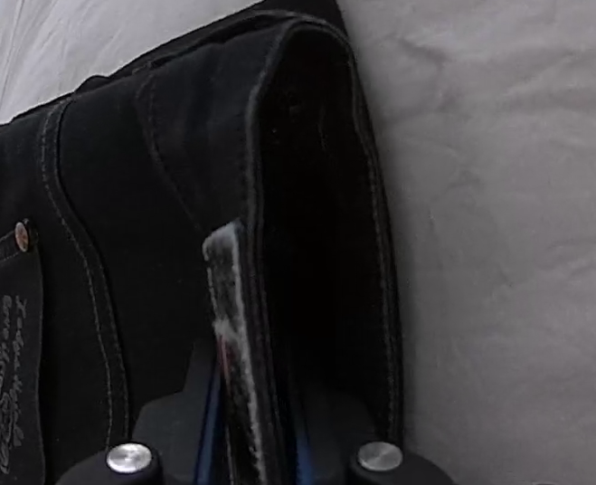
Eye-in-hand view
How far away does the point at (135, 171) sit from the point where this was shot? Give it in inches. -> Close to 6 inches.
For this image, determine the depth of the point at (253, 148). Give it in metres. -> Looks like 0.10 metres.
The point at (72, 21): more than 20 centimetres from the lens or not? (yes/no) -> yes
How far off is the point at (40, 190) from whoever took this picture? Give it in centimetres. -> Maybe 17 centimetres.
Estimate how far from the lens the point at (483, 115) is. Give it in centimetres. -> 10 centimetres from the camera.
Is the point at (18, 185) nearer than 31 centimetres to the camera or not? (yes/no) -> yes
